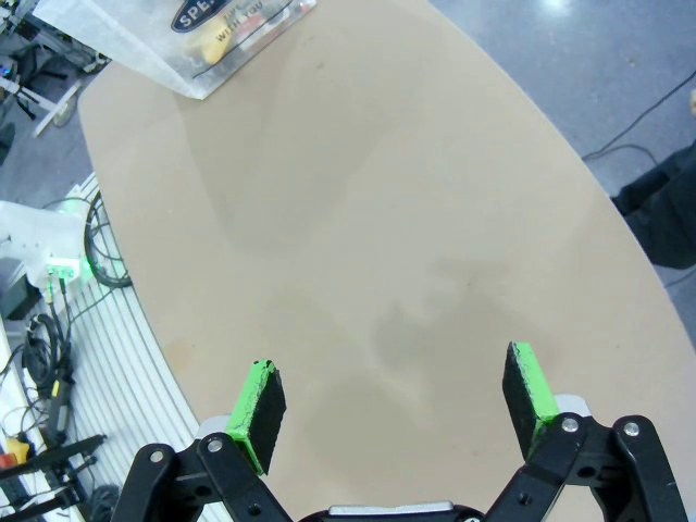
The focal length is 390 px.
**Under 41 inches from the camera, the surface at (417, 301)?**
yes

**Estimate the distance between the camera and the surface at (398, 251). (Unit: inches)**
17

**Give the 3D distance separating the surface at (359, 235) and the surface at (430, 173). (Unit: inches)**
4

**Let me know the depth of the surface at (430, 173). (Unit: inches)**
17

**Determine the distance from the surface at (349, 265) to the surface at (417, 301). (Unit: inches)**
3

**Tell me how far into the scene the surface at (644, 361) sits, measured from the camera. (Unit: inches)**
14

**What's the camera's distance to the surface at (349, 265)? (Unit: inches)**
17

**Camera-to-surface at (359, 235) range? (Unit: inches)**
17

